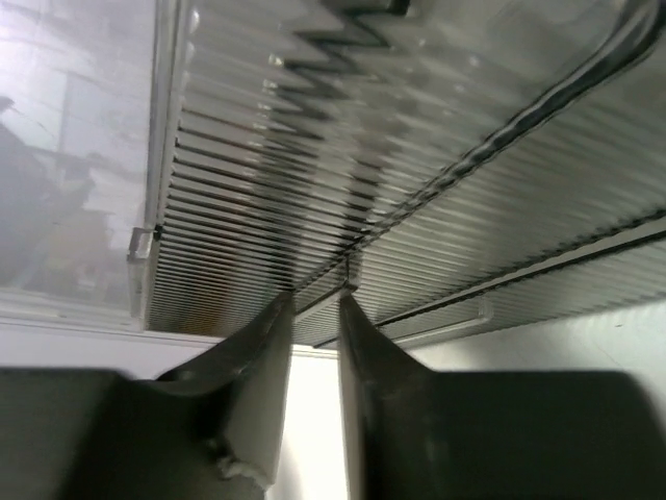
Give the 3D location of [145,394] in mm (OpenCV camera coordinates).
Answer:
(-20, 14, 42)

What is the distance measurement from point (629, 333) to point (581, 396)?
0.460ft

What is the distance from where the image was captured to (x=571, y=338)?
16.2 cm

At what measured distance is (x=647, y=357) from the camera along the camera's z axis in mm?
136

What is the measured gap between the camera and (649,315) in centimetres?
13.8

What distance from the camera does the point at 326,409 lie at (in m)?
0.355

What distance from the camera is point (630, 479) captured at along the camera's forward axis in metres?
0.029

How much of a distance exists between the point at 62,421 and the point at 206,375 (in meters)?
0.040

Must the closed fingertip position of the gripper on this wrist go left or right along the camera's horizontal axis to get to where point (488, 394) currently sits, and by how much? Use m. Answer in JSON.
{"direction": "right", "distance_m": 0.019}

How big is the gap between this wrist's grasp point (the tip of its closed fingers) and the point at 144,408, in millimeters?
107

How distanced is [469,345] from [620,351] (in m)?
0.075

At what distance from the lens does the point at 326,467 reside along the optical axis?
0.338 m

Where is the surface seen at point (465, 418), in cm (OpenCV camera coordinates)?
(1.1, 1.3, 3.3)

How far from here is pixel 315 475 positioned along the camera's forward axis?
35.4 cm

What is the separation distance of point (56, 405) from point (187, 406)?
0.84 inches

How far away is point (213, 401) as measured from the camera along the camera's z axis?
65 millimetres

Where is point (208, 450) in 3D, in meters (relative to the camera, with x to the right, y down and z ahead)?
(-0.020, 0.030, 0.063)

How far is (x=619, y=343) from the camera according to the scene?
0.145 meters

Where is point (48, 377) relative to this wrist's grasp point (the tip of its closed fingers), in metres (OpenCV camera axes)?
(-0.018, -0.006, -0.116)
